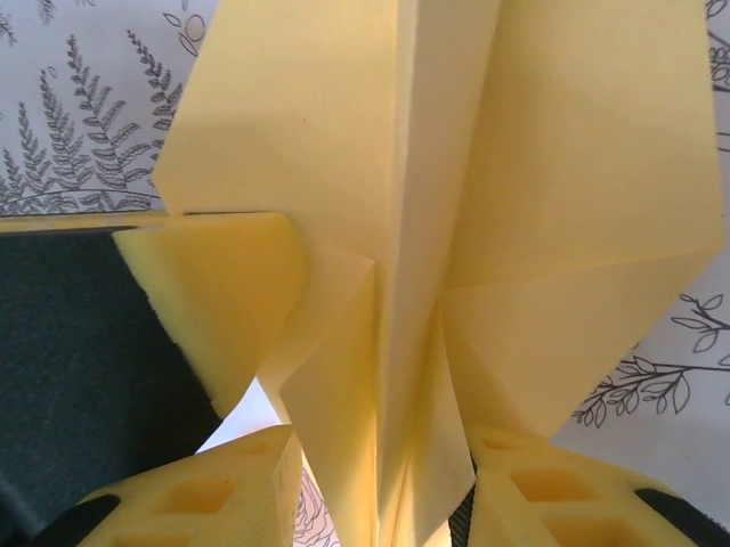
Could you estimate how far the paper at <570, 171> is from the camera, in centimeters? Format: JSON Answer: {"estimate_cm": 8.8}
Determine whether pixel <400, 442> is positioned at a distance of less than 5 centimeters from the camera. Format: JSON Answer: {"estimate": false}
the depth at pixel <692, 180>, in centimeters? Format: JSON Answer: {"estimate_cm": 8.2}
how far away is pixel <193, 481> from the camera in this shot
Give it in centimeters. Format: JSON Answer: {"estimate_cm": 6.9}
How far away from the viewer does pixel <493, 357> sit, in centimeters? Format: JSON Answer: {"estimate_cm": 9.6}
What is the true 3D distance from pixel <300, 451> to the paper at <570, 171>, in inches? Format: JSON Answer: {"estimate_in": 3.1}
